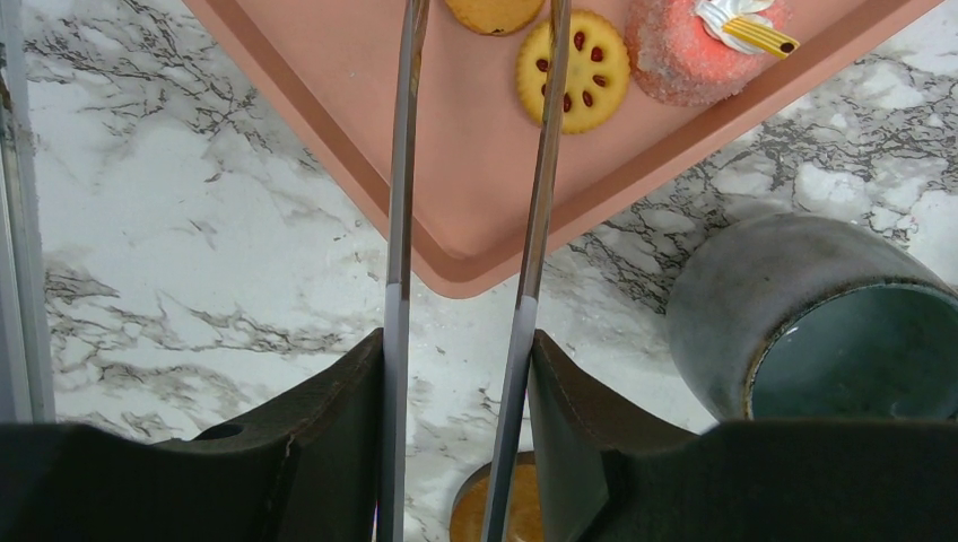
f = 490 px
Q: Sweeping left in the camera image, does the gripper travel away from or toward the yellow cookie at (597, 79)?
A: away from
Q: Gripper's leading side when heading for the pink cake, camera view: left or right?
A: right
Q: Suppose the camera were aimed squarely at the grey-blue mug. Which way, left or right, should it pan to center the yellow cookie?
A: left
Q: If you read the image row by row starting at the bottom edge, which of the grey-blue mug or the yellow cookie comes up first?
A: the grey-blue mug
